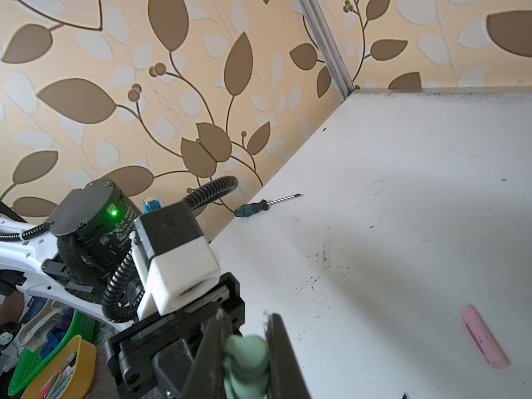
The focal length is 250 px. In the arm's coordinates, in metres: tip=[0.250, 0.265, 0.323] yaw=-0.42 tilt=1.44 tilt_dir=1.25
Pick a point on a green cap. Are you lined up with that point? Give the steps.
Green cap: at (246, 357)
Spot straight below the gripper: (240, 331)
Error right in the image: about 0.013 m
Error up in the image: about -0.016 m
Image right, in the arm's axes = (cos(yaw), sin(yaw)) = (cos(-0.42), sin(-0.42)) = (0.913, -0.408)
Image up, in the arm's axes = (-sin(yaw), cos(yaw)) = (0.408, 0.913)
Move = error right * image right + error up * image up = 0.013 * (0.913, -0.408) + (-0.016) * (0.408, 0.913) = (0.005, -0.020) m
New position = tip + move = (0.250, 0.265) + (0.005, -0.020) = (0.255, 0.245) m
Length of the move = sqrt(0.005^2 + (-0.020)^2) = 0.021 m
Lined up (within 0.02 m)? 0.021 >= 0.02, so no
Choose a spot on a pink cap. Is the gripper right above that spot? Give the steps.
Pink cap: at (483, 337)
Spot straight below the gripper: (240, 331)
Error right in the image: about 0.115 m
Error up in the image: about 0.083 m (as if seen from straight overhead; perspective puts the point's pixel below the landing spot)
Image right, in the arm's axes = (cos(yaw), sin(yaw)) = (cos(-0.42), sin(-0.42)) = (0.913, -0.408)
Image up, in the arm's axes = (-sin(yaw), cos(yaw)) = (0.408, 0.913)
Move = error right * image right + error up * image up = 0.115 * (0.913, -0.408) + 0.083 * (0.408, 0.913) = (0.139, 0.029) m
New position = tip + move = (0.250, 0.265) + (0.139, 0.029) = (0.389, 0.294) m
Length of the move = sqrt(0.139^2 + 0.029^2) = 0.142 m
Lined up (within 0.02 m)? 0.142 >= 0.02, so no
